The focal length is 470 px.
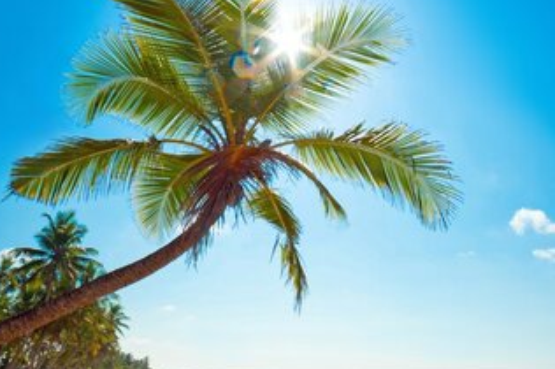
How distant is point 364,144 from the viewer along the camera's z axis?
465cm

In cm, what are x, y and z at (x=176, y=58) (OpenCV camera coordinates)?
(-90, -116, 494)

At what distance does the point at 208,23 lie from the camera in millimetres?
4815

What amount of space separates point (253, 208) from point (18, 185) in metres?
2.28

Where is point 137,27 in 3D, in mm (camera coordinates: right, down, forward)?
(-1194, -1378, 4794)

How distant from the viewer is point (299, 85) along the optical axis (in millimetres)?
4977

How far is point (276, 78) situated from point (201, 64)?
27.9 inches

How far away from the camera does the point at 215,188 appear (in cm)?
445

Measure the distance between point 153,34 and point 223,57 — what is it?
0.63 m

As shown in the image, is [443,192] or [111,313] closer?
[443,192]

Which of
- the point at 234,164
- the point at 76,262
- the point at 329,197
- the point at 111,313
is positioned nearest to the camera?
the point at 234,164

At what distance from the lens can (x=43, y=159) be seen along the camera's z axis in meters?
4.55

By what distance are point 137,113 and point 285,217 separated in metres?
1.85

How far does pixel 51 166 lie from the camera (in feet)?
15.2

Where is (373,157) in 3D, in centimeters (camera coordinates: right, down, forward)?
(97, -27, 468)

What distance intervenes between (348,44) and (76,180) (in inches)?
114

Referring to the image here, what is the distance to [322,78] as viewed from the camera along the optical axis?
4983 mm

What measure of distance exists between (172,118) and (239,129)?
0.82 meters

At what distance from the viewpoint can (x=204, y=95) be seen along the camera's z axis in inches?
198

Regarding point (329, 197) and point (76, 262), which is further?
point (76, 262)

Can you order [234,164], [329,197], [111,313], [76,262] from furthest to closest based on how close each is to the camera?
[111,313] → [76,262] → [329,197] → [234,164]

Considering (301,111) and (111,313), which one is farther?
(111,313)

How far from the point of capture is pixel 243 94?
487 centimetres
